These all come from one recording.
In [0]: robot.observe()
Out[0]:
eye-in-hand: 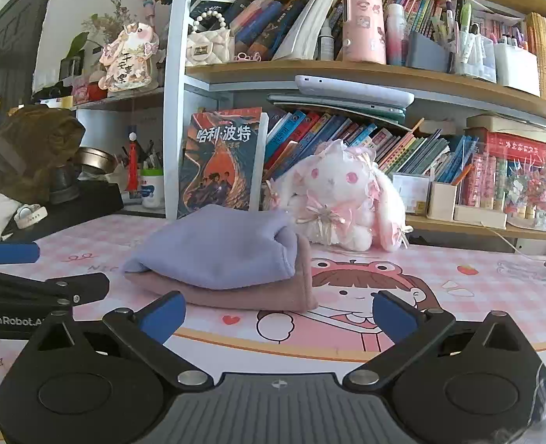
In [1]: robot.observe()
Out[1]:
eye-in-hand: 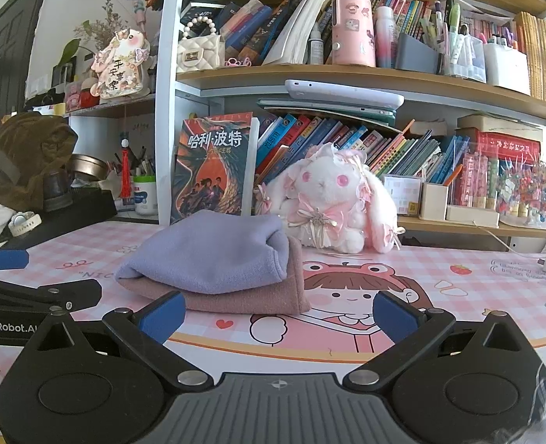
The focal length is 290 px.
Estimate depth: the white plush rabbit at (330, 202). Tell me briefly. Roughly 452 mm from the viewpoint.
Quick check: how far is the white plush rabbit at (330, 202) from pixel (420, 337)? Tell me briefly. Around 394 mm, point to point.
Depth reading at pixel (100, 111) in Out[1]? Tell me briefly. It's roughly 738 mm from the lens.
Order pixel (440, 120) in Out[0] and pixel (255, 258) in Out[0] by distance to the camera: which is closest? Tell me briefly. Should be pixel (255, 258) in Out[0].
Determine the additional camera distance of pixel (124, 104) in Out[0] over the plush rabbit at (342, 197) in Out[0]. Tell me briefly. Roughly 306 mm farther from the camera.
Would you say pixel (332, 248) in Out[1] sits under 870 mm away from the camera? Yes.
